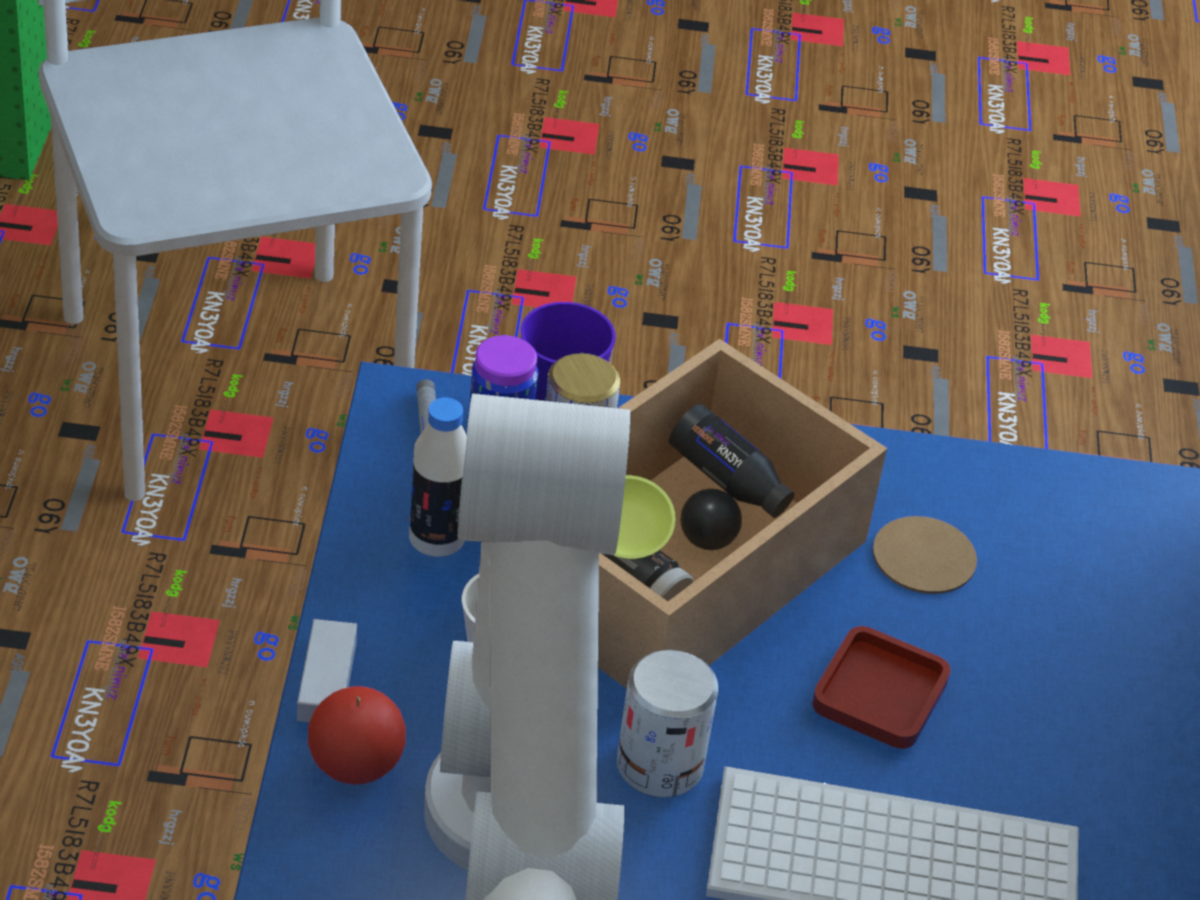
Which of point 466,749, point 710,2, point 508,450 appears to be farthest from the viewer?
point 710,2

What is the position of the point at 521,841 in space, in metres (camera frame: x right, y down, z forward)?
(-0.059, 0.296, 1.987)

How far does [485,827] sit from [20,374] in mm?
1945

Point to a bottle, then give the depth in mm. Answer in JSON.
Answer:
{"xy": [730, 460], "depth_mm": 2385}

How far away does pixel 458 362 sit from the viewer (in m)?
3.855

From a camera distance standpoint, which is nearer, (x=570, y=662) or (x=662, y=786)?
(x=570, y=662)

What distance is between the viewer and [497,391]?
236.2 centimetres

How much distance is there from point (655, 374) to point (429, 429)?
1.591 metres

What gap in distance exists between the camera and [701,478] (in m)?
2.487

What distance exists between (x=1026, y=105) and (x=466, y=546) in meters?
2.326

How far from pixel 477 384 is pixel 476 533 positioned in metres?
0.504

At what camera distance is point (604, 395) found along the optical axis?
2384 mm

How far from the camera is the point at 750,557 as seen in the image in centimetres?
226.1

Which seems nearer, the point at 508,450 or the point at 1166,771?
the point at 508,450

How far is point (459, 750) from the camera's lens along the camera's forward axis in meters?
2.046

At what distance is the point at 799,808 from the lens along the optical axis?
219.4 centimetres

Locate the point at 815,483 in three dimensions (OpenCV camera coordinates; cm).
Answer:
(20.0, 3.1, 244.3)

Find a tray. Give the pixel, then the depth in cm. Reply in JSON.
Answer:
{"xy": [881, 687], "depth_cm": 231.5}

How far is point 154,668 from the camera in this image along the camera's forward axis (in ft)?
11.078
